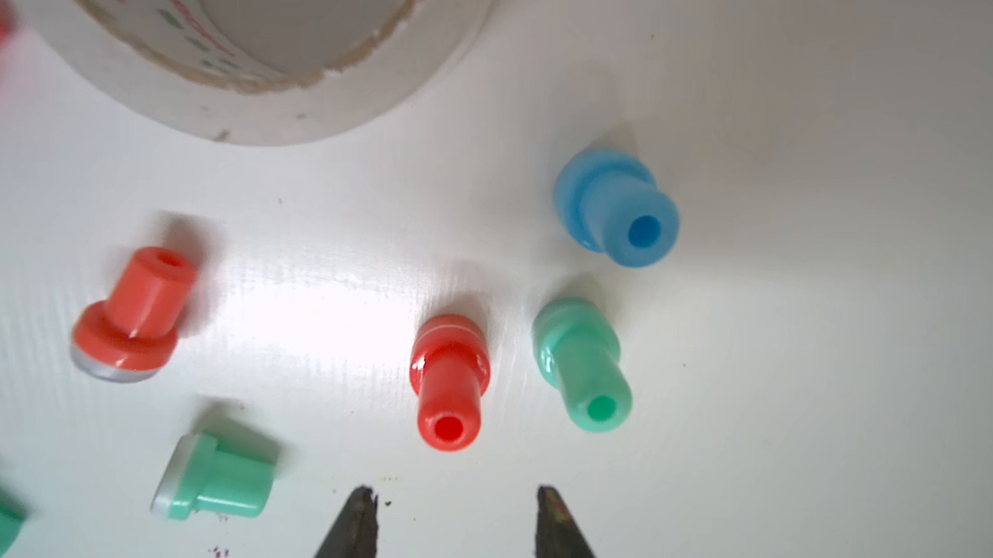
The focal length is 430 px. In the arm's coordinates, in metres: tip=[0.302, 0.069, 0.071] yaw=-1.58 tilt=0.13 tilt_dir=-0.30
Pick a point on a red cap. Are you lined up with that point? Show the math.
Red cap: at (451, 369)
Spot straight below the gripper: (454, 438)
Error right in the image ≈ 0.000 m
Error up in the image ≈ 0.012 m
Image right, in the arm's axes = (cos(yaw), sin(yaw)) = (cos(-1.58), sin(-1.58)) = (-0.009, -1.000)
Image up, in the arm's axes = (-sin(yaw), cos(yaw)) = (1.000, -0.009)
Move = error right * image right + error up * image up = 0.000 * (-0.009, -1.000) + 0.012 * (1.000, -0.009) = (0.012, 0.000) m
New position = tip + move = (0.302, 0.069) + (0.012, 0.000) = (0.314, 0.069) m
Length of the move = sqrt(0.012^2 + 0.000^2) = 0.012 m
Lined up (within 0.02 m)? 0.012 < 0.02, so yes
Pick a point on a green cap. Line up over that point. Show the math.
Green cap: at (575, 337)
Spot straight below the gripper: (454, 438)
Error right in the image ≈ 0.038 m
Error up in the image ≈ 0.018 m
Image right, in the arm's axes = (cos(yaw), sin(yaw)) = (cos(-1.58), sin(-1.58)) = (-0.009, -1.000)
Image up, in the arm's axes = (-sin(yaw), cos(yaw)) = (1.000, -0.009)
Move = error right * image right + error up * image up = 0.038 * (-0.009, -1.000) + 0.018 * (1.000, -0.009) = (0.018, -0.038) m
New position = tip + move = (0.302, 0.069) + (0.018, -0.038) = (0.320, 0.031) m
Length of the move = sqrt(0.018^2 + (-0.038)^2) = 0.042 m
Lined up to begin with (within 0.02 m)? 0.042 >= 0.02, so no
